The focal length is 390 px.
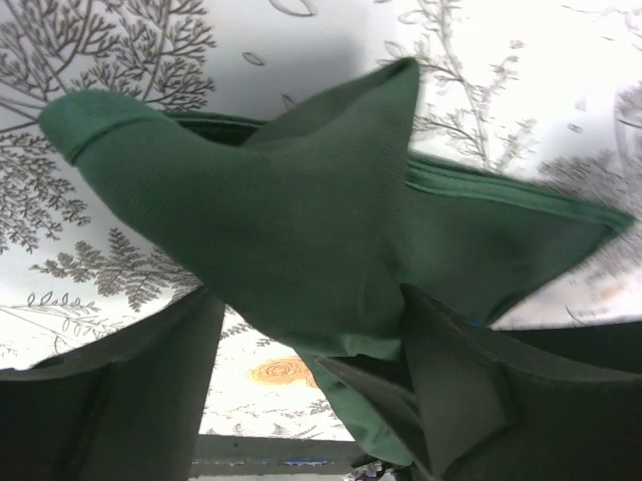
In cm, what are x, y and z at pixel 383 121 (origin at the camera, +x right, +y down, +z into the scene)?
(1.6, -2.7, 8.6)

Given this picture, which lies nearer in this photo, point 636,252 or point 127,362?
point 127,362

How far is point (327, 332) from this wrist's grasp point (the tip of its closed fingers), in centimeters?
3.7

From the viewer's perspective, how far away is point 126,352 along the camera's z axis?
81mm

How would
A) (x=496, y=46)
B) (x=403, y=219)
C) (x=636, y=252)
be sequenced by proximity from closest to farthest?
(x=496, y=46) → (x=403, y=219) → (x=636, y=252)

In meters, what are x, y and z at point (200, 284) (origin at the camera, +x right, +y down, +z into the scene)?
(-0.042, 0.015, 0.147)

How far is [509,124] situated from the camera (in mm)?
113

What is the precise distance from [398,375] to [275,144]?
106mm

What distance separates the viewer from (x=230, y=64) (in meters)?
0.086

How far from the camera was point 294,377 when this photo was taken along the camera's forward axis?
235 mm

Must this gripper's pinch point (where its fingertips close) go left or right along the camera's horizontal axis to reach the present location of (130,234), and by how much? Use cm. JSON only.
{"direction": "left", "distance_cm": 5.5}

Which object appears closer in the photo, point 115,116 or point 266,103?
point 115,116

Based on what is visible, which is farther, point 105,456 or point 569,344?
point 569,344

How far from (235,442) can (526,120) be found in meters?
0.319

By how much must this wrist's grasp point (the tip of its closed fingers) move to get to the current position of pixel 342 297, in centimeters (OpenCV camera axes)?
(0.9, -0.4, -4.3)

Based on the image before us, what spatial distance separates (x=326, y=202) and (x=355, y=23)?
3.9 centimetres

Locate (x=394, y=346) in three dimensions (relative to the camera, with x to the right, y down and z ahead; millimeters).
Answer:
(30, 38, 146)

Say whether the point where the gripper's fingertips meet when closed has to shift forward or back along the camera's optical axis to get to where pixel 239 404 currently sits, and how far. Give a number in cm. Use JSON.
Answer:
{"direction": "forward", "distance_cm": 10.5}

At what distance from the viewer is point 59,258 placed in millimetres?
123

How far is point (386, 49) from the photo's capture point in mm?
90

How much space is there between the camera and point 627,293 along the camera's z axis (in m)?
0.225

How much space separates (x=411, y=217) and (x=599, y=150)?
6.6cm

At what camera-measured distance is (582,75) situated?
0.342ft

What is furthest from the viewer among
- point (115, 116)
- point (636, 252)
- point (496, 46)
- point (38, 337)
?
point (636, 252)

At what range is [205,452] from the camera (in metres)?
0.332

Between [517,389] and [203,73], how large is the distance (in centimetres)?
8.7

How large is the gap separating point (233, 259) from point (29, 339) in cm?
12.3
